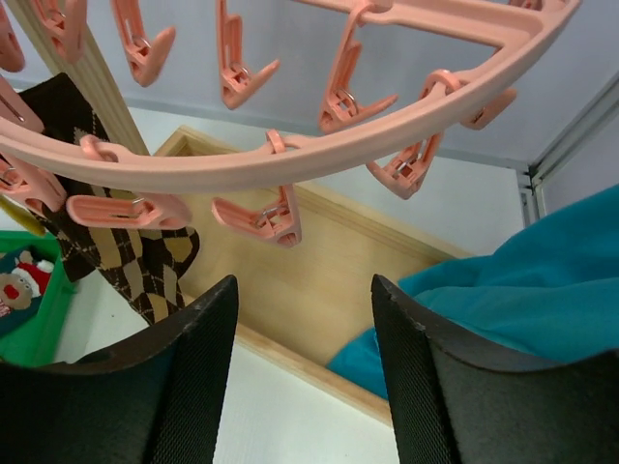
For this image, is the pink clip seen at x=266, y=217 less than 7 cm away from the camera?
No.
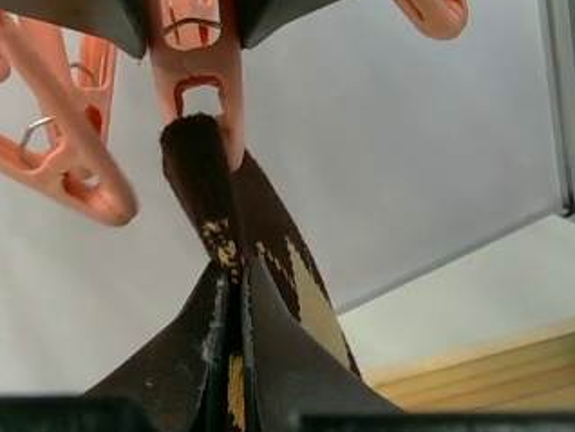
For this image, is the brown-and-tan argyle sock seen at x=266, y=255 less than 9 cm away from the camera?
No.
